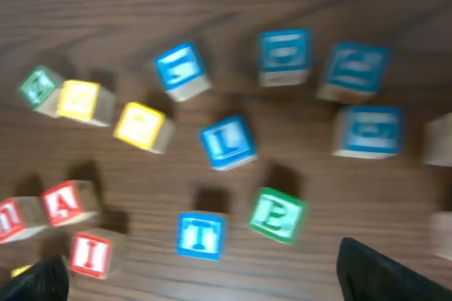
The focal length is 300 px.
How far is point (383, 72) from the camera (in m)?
0.219
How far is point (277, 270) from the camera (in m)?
0.223
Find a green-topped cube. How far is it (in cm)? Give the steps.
Location: (279, 210)
Opposite edges: (255, 206), (299, 225)
Size in the image = √((299 - 255)² + (225 - 206)²) = 48 px
True size ≈ 3.1 cm
Distance from the camera = focal length · true size / size in the image = 300 · 3.1 / 48 = 19.4 cm
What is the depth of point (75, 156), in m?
0.272
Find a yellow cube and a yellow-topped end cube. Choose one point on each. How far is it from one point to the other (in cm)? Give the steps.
Yellow cube: at (144, 129), depth ≈ 22.6 cm
Yellow-topped end cube: at (80, 91), depth ≈ 24.3 cm
Offset in the image plane ≈ 6.4 cm
Depth offset = 24.3 - 22.6 = 1.7 cm
Distance = √(offset in the image plane² + depth offset²) = √(6.4² + 1.7²) = 6.6 cm
